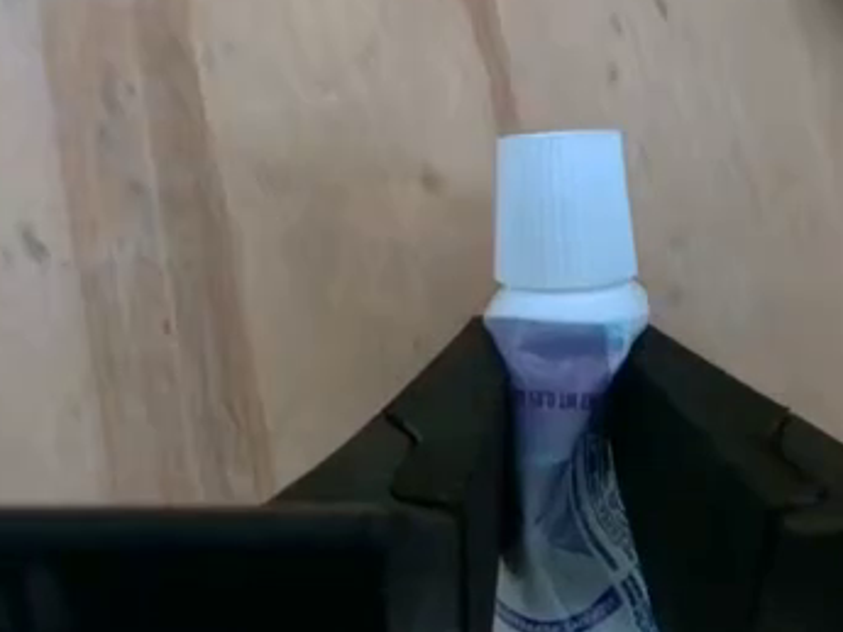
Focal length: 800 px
depth of the silvery-white tube
3.5 inches

Jaw opening for the cap at (560, 203)?
0.6 inches

Looking at this photo, what's the depth of the cap at (560, 203)?
3.6 inches

